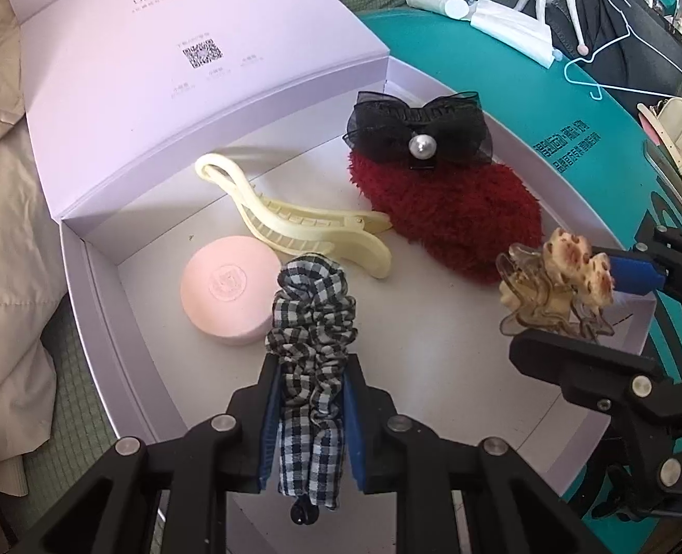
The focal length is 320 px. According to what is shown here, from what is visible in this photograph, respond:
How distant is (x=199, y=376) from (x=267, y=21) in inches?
8.30

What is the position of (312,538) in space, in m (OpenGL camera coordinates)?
(-0.010, -0.119, -0.109)

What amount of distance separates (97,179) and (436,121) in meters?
0.158

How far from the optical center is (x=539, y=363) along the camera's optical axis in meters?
0.087

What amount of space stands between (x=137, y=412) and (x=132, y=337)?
4.9 cm

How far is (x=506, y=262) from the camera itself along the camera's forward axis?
0.344 feet

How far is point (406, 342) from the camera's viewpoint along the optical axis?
0.496ft

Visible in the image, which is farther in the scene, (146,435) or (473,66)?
(473,66)

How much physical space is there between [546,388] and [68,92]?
12.57 inches

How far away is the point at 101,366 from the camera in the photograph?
89 millimetres

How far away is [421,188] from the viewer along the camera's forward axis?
13.6cm

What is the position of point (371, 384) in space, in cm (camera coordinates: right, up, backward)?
(1.5, -5.0, -14.2)

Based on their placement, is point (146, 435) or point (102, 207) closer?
point (146, 435)

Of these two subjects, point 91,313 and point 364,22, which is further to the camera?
point 364,22

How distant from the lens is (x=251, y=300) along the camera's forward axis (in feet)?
0.438

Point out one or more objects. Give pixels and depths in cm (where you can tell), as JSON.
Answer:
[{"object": "hanger", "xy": [628, 45]}, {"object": "open lilac box", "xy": [93, 305], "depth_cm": 10.8}, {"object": "pink round compact", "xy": [225, 297], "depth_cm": 13.3}, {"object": "black-and-white checked scrunchie", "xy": [313, 325], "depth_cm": 11.2}, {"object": "white tube", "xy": [436, 3]}, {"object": "pearl", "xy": [422, 148], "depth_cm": 12.0}]

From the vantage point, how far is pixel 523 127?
0.786 ft

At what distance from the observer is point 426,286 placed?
164 mm
